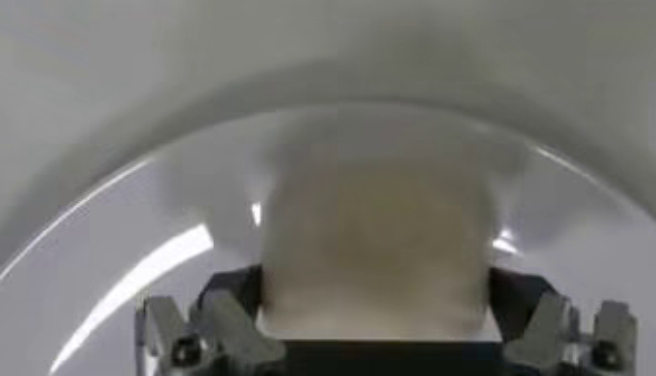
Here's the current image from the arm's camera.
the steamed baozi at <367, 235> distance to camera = 21.7 centimetres
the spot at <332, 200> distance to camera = 22.0 centimetres
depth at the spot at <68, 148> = 24.7 centimetres
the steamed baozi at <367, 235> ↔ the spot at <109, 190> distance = 9.0 centimetres
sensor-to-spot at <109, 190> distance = 22.2 centimetres
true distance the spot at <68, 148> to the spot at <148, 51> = 4.8 centimetres
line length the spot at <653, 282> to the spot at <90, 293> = 20.4 centimetres
